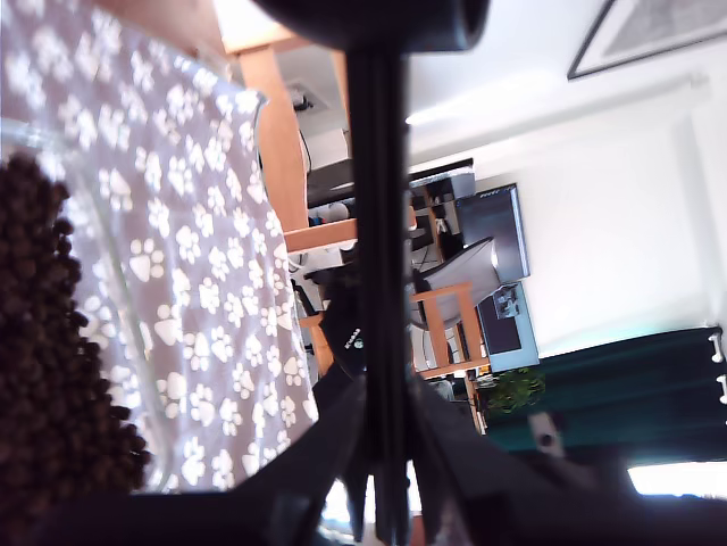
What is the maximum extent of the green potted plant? 41.0 centimeters
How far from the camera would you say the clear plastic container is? 33.7 centimeters
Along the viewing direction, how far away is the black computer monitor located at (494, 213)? 320.3 centimeters
